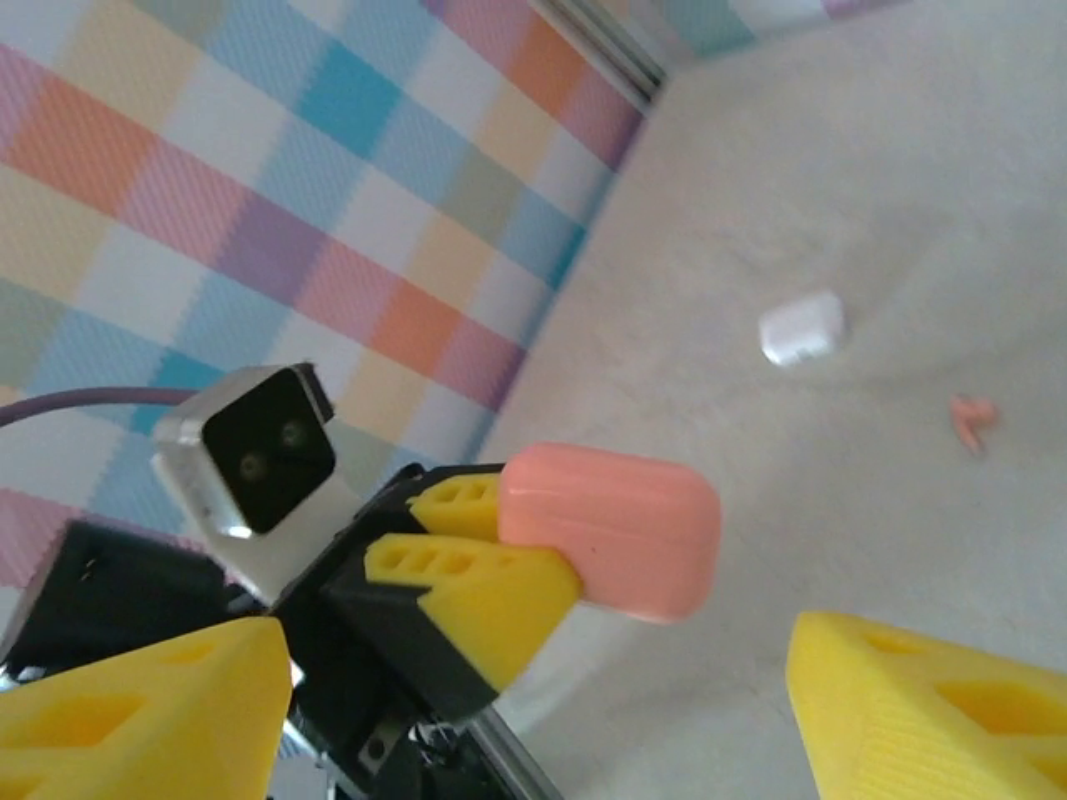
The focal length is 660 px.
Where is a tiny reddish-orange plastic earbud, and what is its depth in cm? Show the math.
Pixel: (971, 417)
Edge pixels: (974, 399), (974, 452)
Size in the image = 452 - 399 = 53 px
Actual size ≈ 3.0 cm
Distance from the camera = focal length * actual size / size in the image = 660 * 3.0 / 53 = 37.4 cm
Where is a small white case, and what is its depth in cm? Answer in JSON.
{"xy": [801, 325], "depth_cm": 46.7}
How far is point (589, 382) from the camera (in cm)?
66.2
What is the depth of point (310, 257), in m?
0.68
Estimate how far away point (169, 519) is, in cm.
65.3
